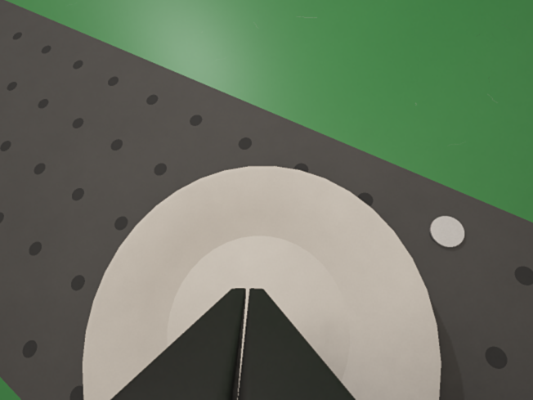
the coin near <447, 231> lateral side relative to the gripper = Right.
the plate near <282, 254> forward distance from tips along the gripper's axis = 3.2 in.
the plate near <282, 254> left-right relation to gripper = Right.
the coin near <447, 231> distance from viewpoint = 7.5 in.
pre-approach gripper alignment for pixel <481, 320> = 4.6 in to the right and 2.4 in down.
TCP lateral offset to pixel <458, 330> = 4.1 in to the right.
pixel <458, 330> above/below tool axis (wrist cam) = 2.6 in down.
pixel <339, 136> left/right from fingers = 2.1 in to the right.
